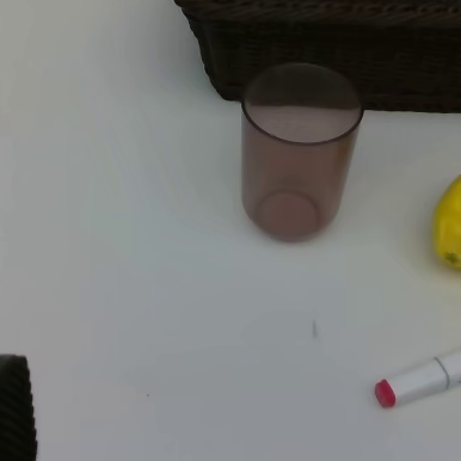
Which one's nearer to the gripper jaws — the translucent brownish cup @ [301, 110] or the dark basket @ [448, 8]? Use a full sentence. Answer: If you compare the translucent brownish cup @ [301, 110] and the dark basket @ [448, 8], the one nearest the gripper jaws is the translucent brownish cup.
